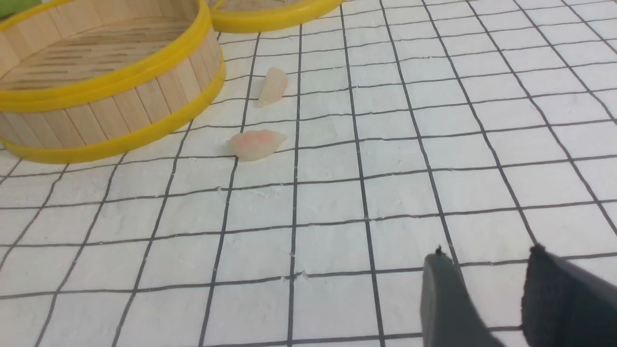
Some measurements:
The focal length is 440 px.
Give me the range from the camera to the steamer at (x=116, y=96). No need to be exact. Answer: Approx. 14 inches.
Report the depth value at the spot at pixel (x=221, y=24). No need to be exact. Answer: Approx. 21 inches.
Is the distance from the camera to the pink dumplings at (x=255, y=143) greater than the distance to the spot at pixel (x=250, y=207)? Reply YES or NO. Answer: YES.
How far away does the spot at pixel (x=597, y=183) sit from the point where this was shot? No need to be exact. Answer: Approx. 12 inches.
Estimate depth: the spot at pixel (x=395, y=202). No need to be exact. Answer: Approx. 12 inches.
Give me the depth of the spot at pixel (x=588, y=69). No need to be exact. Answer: Approx. 16 inches.
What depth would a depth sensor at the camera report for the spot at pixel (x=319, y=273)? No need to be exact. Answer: Approx. 11 inches.
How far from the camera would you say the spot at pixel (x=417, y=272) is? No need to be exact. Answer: Approx. 10 inches.
